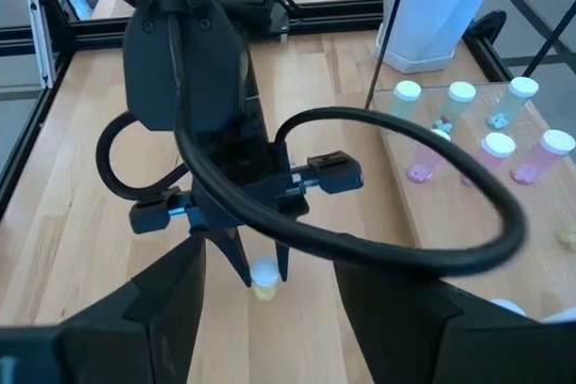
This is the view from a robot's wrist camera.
1. Is the gap between the fingertips and the small yellowish medicine bottle at pixel (264, 270) smaller than 10 cm? Return a boolean.
False
2. Say how far the tool tip is from the small whitish cylindrical bottle at pixel (523, 89). In cm, please. Digits only.
41.9
3. Hey, is the pink medicine bottle at pixel (556, 144) within 27 cm of your fingertips right now? Return a boolean.
False
